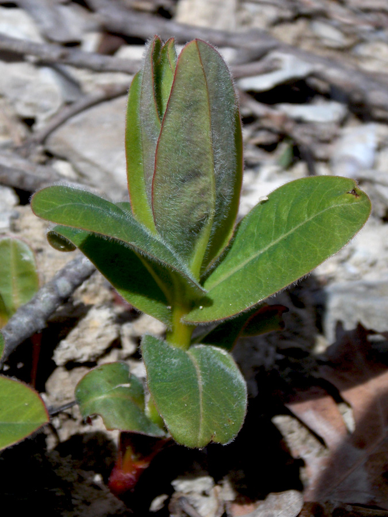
Prompt: does the small stone @ (88, 337) sit closer to the lens than the thin branch @ (73, 112) does
Answer yes or no.
Response: Yes

Prompt: does the pale rock @ (95, 146) sit closer to the lens than the small seedling @ (192, 247) does
Answer yes or no.
Response: No

Prompt: does the surface at (198, 236) sit closer to the lens than the surface at (114, 354) does
Answer yes or no.
Response: Yes

Prompt: does the surface at (340, 348) sit closer to the lens than the surface at (276, 245) does
Answer yes or no.
Response: No

